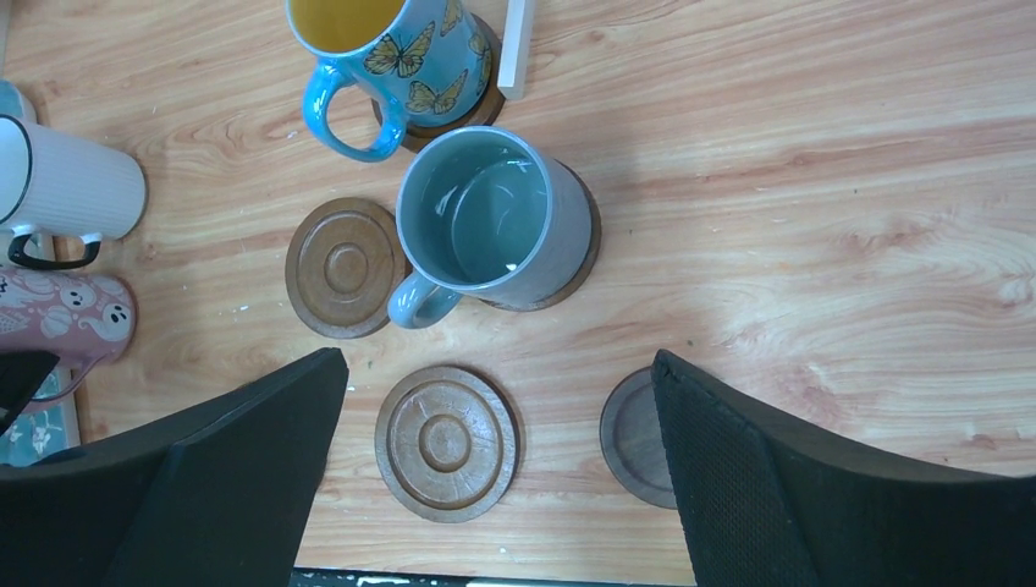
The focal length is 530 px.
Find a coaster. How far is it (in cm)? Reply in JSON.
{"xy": [444, 431], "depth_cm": 37.6}
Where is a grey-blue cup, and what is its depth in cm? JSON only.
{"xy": [490, 204], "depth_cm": 36.4}
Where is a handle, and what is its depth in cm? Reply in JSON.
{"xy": [422, 302], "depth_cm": 30.3}
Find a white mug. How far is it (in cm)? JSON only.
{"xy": [73, 195], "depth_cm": 42.3}
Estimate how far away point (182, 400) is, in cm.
46.0
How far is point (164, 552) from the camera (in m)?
0.07
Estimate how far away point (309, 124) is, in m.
0.31
